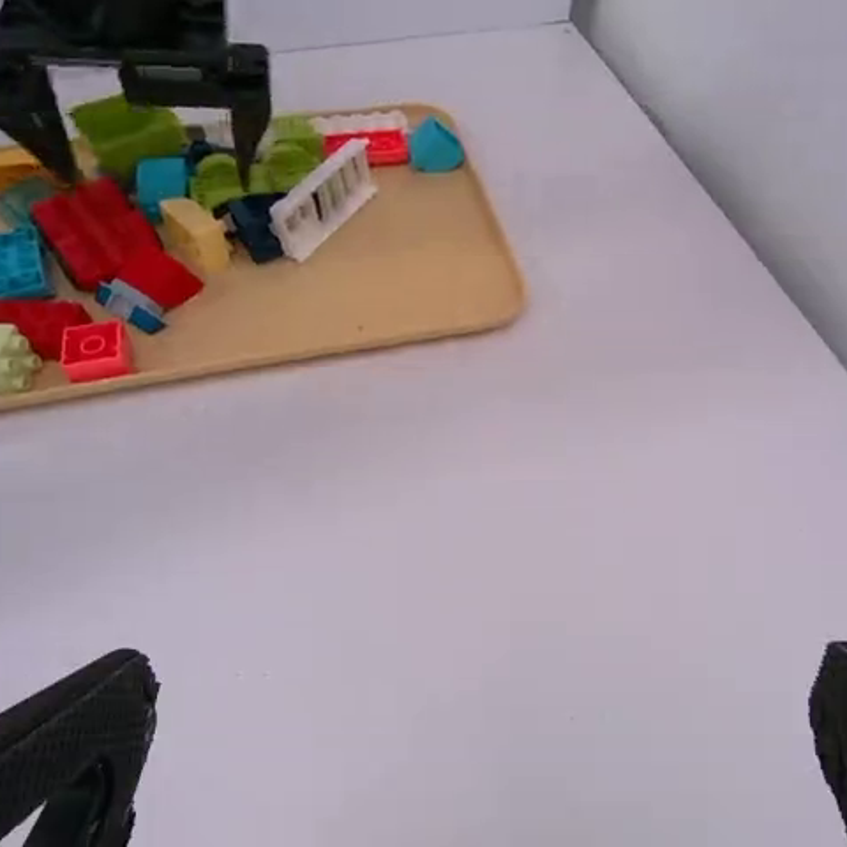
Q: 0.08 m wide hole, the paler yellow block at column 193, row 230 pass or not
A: yep
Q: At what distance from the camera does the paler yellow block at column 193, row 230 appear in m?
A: 0.445
